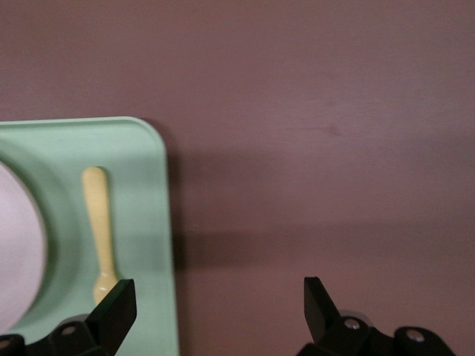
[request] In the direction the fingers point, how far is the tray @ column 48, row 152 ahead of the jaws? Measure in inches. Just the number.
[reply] 4.4
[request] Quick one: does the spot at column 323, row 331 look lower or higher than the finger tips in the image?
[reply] lower
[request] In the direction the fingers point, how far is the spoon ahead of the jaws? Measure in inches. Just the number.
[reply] 4.2
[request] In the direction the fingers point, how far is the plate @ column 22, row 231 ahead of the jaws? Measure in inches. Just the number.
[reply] 4.4
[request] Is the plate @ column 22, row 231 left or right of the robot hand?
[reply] left
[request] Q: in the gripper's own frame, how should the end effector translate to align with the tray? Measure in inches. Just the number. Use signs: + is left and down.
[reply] (6.5, -2.9)
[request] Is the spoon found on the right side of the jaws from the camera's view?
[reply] no
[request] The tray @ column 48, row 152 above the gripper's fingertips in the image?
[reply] yes
